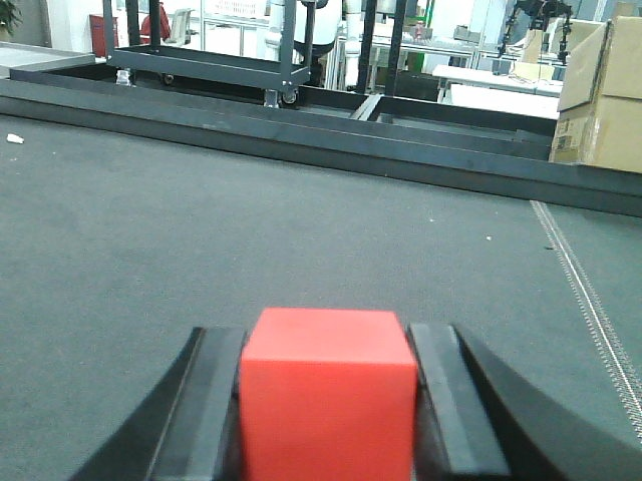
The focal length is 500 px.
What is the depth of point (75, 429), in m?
0.390
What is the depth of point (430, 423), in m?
0.082
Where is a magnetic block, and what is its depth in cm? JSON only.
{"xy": [328, 376], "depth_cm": 9.0}
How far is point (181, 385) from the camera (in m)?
0.089
